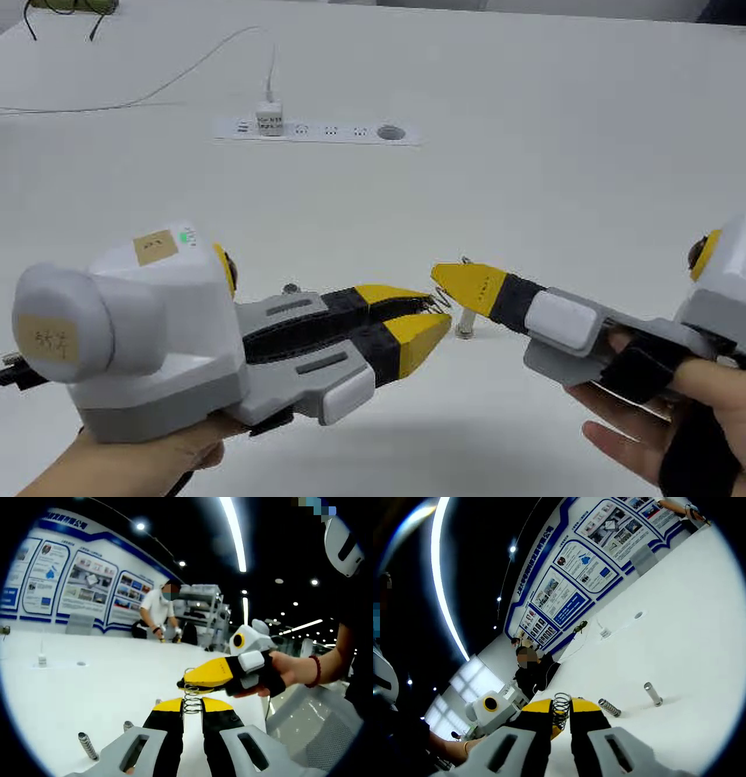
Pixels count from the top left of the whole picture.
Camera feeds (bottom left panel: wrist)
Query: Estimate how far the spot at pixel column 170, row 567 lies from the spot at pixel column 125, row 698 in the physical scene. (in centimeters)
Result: roughly 348.5 centimeters
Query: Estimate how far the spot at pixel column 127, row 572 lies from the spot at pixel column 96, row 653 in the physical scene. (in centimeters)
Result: roughly 217.2 centimeters
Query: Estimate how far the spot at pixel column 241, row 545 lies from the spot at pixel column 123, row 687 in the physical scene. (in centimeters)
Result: roughly 224.1 centimeters
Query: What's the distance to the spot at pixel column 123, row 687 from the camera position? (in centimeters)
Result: roughly 30.3 centimeters
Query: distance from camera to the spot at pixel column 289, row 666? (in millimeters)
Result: roughly 163 millimeters
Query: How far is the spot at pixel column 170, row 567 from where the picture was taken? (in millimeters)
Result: roughly 2981 millimeters
